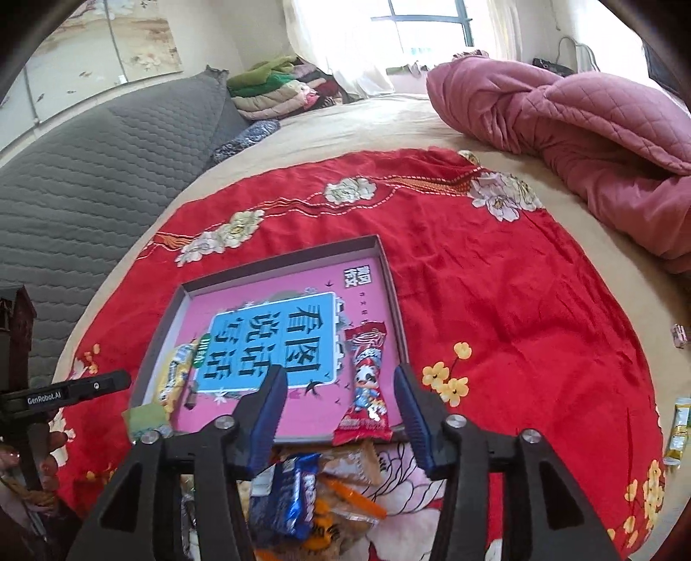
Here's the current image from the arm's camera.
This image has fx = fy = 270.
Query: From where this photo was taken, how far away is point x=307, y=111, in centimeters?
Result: I'd say 144.0 centimeters.
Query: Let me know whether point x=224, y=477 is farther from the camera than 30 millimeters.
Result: Yep.
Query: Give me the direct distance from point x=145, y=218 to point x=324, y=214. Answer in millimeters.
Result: Around 763 millimeters.
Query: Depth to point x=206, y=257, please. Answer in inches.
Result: I'd say 17.1 inches.
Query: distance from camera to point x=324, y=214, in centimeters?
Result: Roughly 40.8 centimeters from the viewpoint.
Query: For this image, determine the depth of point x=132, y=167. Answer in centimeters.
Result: Roughly 64.9 centimeters from the viewpoint.
